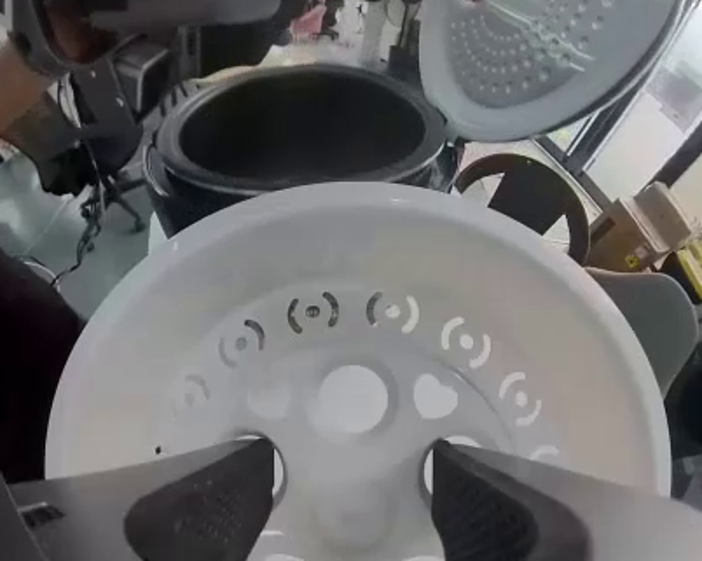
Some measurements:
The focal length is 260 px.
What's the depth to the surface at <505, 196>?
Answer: about 1037 millimetres
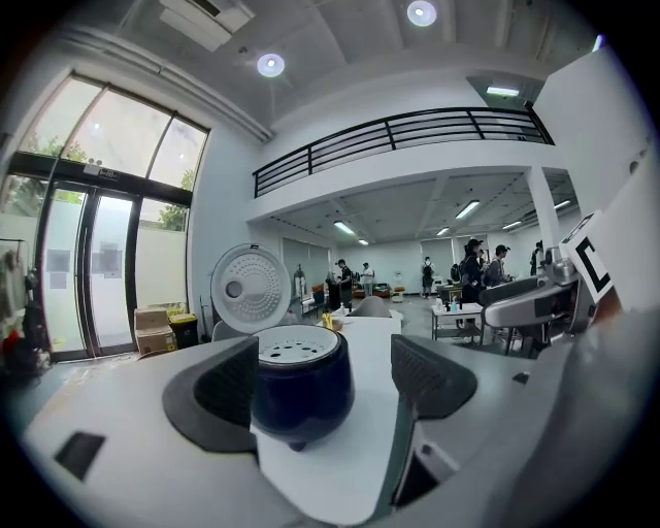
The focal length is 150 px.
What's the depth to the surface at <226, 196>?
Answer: about 3200 millimetres
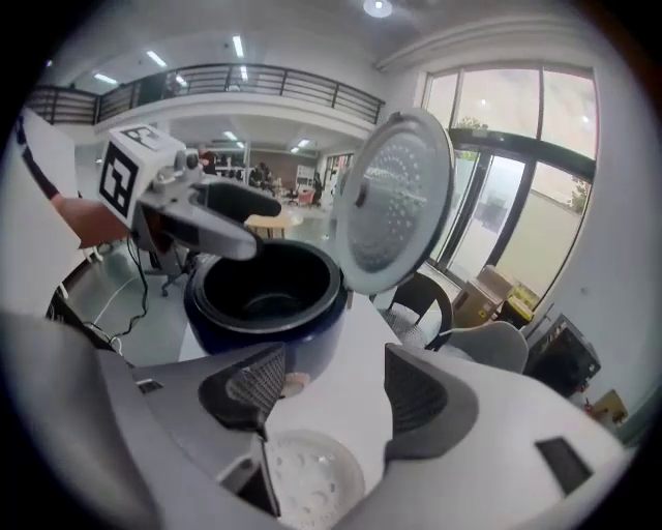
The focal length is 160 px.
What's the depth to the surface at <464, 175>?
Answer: about 2435 millimetres
